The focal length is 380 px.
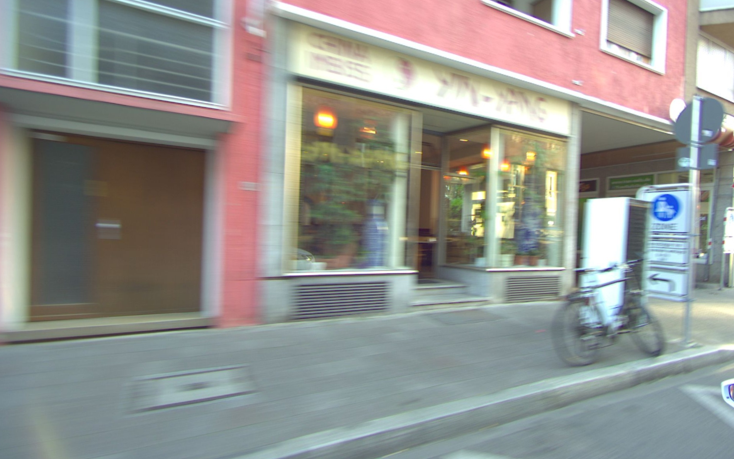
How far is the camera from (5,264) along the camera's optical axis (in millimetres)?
3989

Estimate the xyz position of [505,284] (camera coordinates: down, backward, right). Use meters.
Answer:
(0.97, -6.96, 2.54)

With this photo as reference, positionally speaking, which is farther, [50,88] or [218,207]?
[218,207]

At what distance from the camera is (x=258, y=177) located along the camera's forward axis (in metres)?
4.95

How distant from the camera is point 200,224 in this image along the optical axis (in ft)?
16.2

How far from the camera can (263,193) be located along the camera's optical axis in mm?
4950

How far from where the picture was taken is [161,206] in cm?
471

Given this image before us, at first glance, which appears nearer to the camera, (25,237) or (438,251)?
(25,237)

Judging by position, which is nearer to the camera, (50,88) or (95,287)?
(50,88)

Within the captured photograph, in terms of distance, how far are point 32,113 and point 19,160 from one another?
1.83 feet

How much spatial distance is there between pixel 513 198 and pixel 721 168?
8.23 metres

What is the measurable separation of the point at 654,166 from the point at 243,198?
13.8 metres

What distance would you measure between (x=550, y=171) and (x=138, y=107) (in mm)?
7306

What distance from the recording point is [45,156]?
4240 millimetres

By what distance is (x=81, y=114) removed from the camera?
160 inches

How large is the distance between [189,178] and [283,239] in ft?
4.53

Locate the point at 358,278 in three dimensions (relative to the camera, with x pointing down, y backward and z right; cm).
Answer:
(70, -558, -12)

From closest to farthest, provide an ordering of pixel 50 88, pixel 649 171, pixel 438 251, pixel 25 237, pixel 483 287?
1. pixel 50 88
2. pixel 25 237
3. pixel 483 287
4. pixel 438 251
5. pixel 649 171

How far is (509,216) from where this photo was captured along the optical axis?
26.1ft

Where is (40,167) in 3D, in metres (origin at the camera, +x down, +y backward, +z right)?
(-0.65, -4.20, -3.56)

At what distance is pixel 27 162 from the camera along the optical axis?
416 cm

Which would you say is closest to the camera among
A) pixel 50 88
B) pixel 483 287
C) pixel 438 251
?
pixel 50 88

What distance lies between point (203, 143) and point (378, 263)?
3.13m
